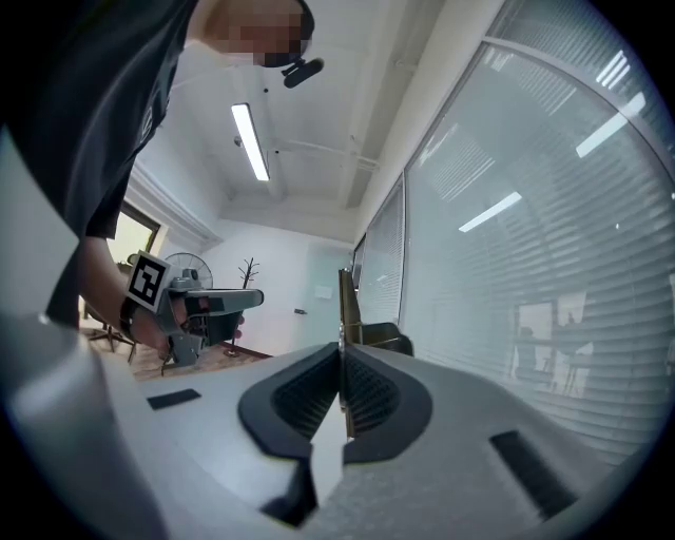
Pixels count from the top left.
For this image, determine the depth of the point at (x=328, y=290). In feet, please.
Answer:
Roughly 8.8 feet
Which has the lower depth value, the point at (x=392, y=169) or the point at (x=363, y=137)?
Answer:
The point at (x=392, y=169)
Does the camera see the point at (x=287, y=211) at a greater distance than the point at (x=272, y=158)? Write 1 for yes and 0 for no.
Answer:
1
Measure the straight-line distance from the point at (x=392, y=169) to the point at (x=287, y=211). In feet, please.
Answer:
Roughly 7.4 feet
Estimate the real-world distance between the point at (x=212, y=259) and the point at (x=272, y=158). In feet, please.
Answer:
Roughly 7.1 feet
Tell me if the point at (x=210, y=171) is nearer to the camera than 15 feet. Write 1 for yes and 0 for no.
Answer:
1
